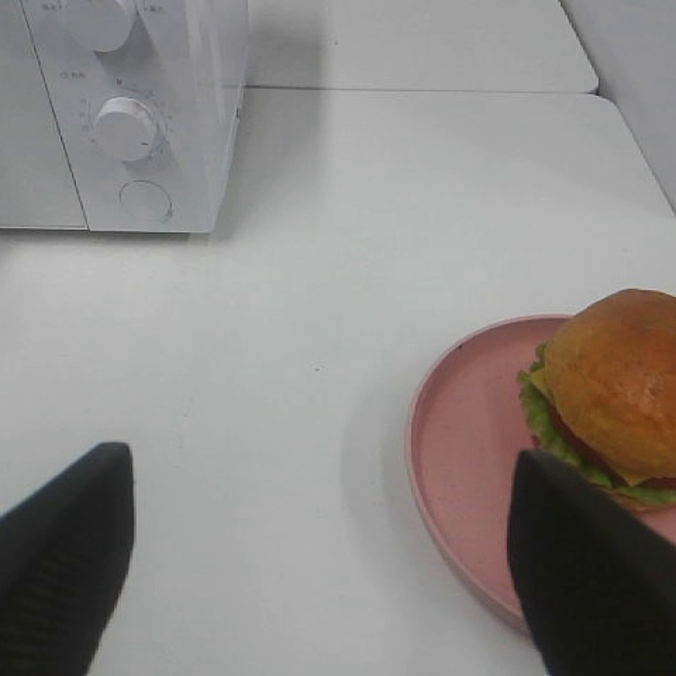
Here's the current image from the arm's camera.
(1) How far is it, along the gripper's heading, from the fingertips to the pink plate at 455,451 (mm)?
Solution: Roughly 234 mm ahead of the tips.
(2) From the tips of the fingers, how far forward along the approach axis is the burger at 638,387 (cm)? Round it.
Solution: Roughly 18 cm.
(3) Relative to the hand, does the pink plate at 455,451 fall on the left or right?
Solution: Looks like right.
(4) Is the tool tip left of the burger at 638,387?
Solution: yes
